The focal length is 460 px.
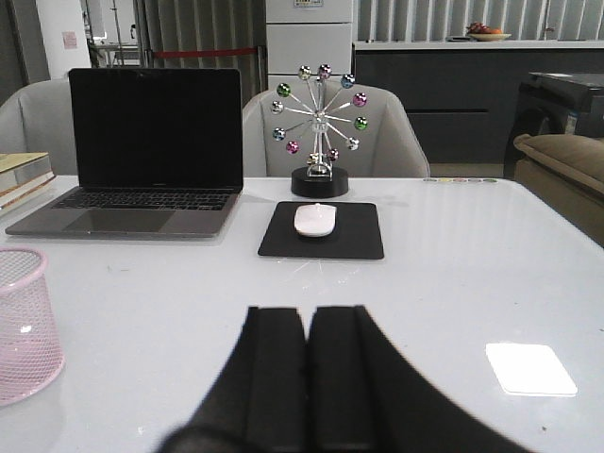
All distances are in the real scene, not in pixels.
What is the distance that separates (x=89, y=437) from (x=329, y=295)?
260 mm

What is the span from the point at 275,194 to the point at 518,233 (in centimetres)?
38.9

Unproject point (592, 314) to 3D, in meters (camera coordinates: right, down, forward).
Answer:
(0.291, 0.098, 0.466)

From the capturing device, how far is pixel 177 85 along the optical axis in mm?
790

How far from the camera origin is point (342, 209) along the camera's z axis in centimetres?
74.4

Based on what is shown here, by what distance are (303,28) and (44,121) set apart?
2.181 meters

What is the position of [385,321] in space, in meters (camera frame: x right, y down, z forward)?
(0.086, 0.104, 0.460)

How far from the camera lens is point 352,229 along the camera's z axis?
66.4 centimetres

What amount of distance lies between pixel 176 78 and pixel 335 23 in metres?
2.438

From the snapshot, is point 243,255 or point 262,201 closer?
point 243,255

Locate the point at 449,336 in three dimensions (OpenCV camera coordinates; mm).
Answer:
(141, 113, 436)

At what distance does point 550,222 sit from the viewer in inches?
27.02

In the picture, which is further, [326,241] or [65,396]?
[326,241]

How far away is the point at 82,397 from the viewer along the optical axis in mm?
369

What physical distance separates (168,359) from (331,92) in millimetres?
790

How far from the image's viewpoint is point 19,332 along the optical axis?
0.354m

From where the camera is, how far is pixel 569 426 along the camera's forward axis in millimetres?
337

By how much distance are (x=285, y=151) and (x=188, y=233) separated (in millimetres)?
475

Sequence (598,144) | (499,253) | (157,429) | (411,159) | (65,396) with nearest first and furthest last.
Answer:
1. (157,429)
2. (65,396)
3. (499,253)
4. (411,159)
5. (598,144)

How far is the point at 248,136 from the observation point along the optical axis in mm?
996

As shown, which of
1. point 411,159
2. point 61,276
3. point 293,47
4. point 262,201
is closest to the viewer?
point 61,276

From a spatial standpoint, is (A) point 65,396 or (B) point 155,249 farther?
(B) point 155,249

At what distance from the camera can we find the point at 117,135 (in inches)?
32.24
